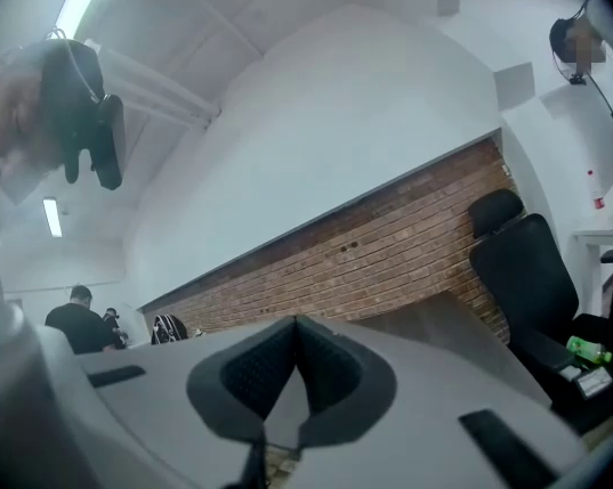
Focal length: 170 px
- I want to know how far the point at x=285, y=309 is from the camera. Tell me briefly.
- It's about 1.244 m away.
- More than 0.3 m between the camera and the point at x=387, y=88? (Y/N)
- Y
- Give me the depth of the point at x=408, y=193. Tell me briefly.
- About 0.887 m.
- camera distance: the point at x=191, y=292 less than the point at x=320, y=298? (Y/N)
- N
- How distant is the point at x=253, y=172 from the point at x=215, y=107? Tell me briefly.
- They're about 0.948 m apart.
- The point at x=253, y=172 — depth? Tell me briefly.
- The camera is 1.142 m from the point at x=253, y=172.
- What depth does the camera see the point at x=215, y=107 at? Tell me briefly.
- Roughly 1.240 m from the viewpoint.
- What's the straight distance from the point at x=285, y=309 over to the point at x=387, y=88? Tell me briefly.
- 1.616 m or so.
